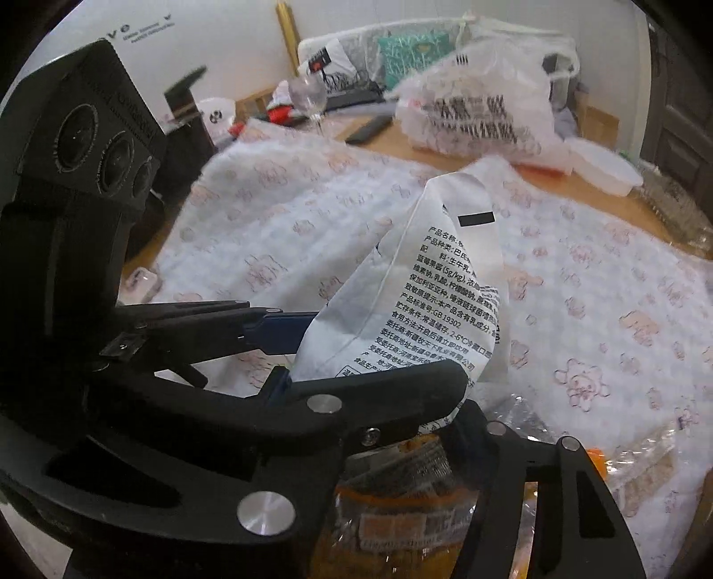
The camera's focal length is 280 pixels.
Comparing how far pixel (490,305) and pixel (199,104) are from the camera, the farther is pixel (199,104).
Comparing how far pixel (166,274) and pixel (418,282) are from the camera, the farther is pixel (166,274).
Comparing how far pixel (346,87) and pixel (445,260) are from the camera, the farther is pixel (346,87).
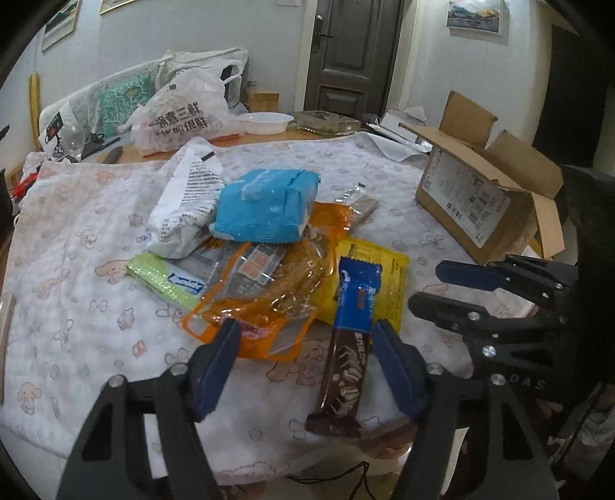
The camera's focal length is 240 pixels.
Comparing how far pixel (359,223) and pixel (316,160) are from the camera, the farther is pixel (316,160).
Comparing how far pixel (406,100) and pixel (139,304) are from the camera, the farther is pixel (406,100).
Comparing how far pixel (141,196) and pixel (321,461) are from the camera, the farther is pixel (141,196).
